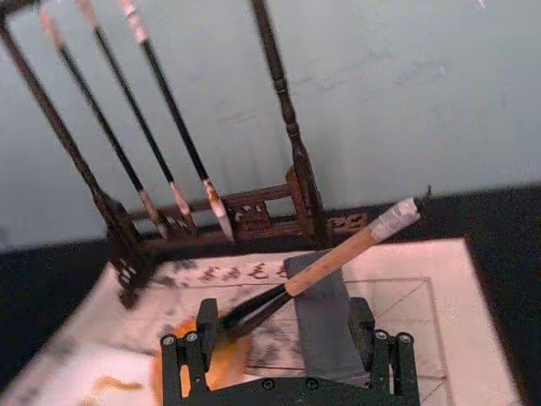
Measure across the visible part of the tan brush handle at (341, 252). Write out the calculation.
True span ≈ 11.2 cm
Endpoints: (285, 288), (416, 206)
Span in pixels = √((416 - 285)² + (288 - 206)²) = 155 px
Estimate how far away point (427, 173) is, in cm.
41.4
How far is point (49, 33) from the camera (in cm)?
28.9
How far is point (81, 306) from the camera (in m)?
0.466
